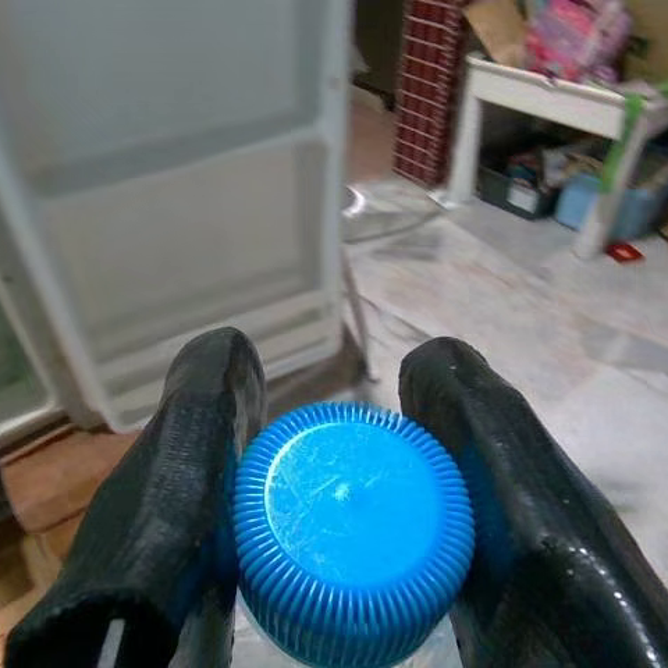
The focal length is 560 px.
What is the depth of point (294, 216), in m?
0.732
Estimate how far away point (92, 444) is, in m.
0.862
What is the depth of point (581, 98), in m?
1.306
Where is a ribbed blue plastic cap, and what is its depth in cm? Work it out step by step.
Location: (354, 518)
Edge pixels: (235, 535), (473, 535)
Span in pixels = 473 - 235 = 238 px
Physical span ~ 2.8 cm
Distance = focal length * physical span / span in pixels = 560 * 2.8 / 238 = 6.6 cm
